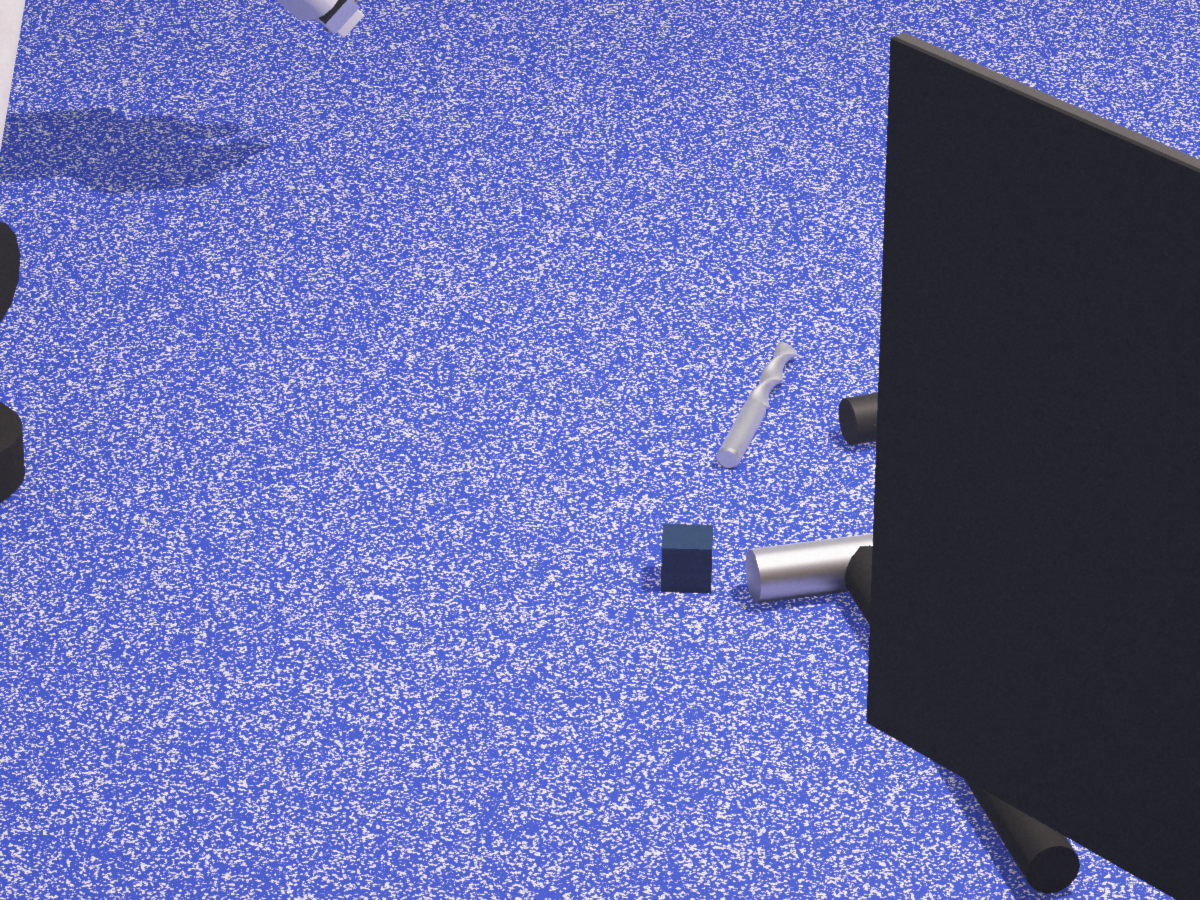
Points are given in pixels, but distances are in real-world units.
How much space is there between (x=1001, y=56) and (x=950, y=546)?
3.212 ft

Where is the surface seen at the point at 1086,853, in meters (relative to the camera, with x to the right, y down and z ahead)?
(0.218, 0.181, 2.149)

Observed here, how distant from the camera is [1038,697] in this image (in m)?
1.985

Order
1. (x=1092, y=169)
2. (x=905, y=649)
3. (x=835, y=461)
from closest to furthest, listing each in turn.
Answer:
(x=1092, y=169) → (x=905, y=649) → (x=835, y=461)

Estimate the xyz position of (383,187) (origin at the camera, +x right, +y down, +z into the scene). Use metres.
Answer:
(-0.125, -0.151, 2.762)

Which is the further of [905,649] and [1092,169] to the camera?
[905,649]

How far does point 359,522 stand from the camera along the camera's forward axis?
95.04 inches

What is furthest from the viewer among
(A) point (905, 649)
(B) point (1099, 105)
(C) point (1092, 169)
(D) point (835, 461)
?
(B) point (1099, 105)

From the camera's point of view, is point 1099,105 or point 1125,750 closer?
point 1125,750

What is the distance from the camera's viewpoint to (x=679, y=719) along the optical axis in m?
2.249

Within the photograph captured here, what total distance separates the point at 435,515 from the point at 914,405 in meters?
0.486

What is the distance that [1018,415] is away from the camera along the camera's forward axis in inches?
76.35

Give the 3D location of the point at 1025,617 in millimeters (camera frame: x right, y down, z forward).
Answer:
(175, 69, 1975)

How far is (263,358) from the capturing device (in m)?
2.572

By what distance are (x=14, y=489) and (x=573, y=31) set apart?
26.02 inches

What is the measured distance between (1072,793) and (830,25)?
1065 millimetres

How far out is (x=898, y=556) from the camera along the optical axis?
202.6 centimetres

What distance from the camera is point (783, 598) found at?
2.340m

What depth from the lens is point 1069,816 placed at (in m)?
1.994

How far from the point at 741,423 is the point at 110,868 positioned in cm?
49.5

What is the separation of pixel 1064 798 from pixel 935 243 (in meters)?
0.240

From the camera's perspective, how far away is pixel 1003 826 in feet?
7.013

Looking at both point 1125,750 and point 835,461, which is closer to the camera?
point 1125,750
